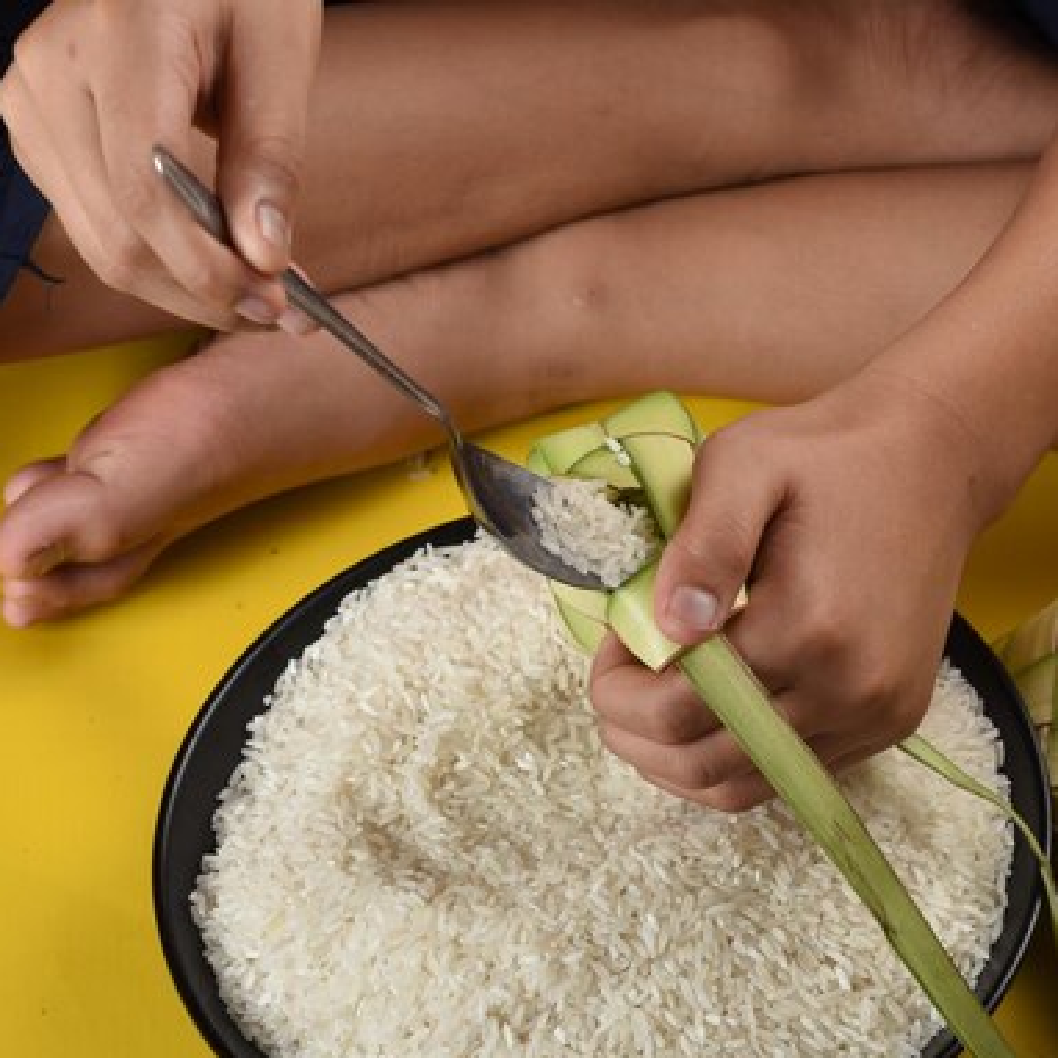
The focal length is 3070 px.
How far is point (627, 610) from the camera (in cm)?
80.2
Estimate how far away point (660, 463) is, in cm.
83.1
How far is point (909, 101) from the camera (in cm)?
111.3
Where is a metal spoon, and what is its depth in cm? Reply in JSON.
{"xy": [469, 463], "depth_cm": 80.8}
